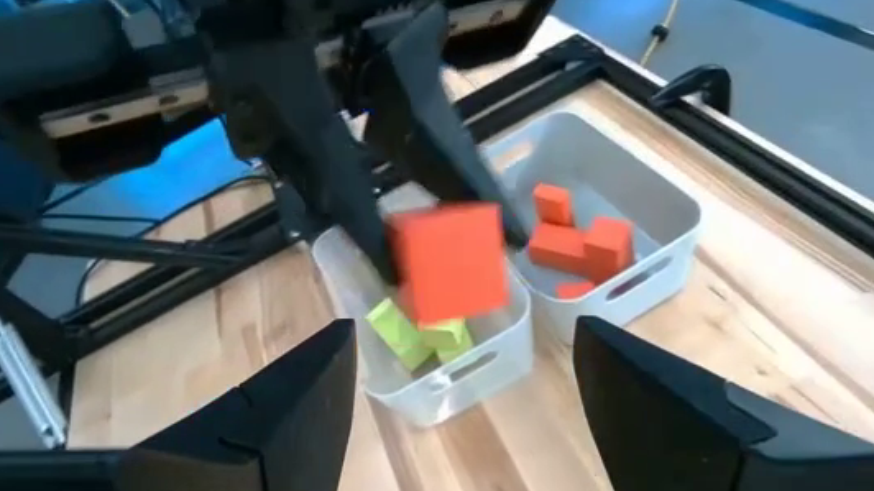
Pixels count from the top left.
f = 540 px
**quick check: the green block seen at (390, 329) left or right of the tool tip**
Left

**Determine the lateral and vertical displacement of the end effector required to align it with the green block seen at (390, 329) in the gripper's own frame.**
Left by 4.0 cm, down by 18.5 cm

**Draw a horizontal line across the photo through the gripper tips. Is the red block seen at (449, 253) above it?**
Yes

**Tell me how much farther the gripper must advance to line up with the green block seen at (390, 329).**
Approximately 33.4 cm

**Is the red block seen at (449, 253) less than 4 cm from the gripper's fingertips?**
No

